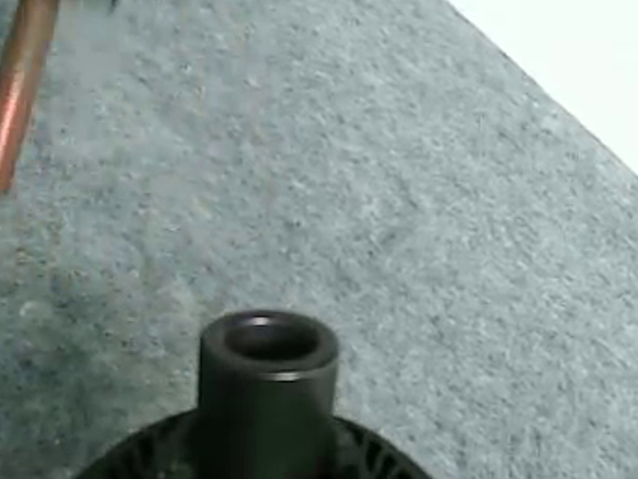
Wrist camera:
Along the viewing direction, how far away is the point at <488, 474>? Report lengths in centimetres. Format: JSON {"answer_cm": 26.0}
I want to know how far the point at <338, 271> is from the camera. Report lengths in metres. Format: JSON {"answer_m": 0.284}
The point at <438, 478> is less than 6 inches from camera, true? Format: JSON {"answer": false}
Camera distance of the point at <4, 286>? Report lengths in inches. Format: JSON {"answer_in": 8.6}
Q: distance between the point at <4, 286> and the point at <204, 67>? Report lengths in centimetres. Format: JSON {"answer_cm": 13.3}
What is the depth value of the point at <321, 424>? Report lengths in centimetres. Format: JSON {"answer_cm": 11.3}
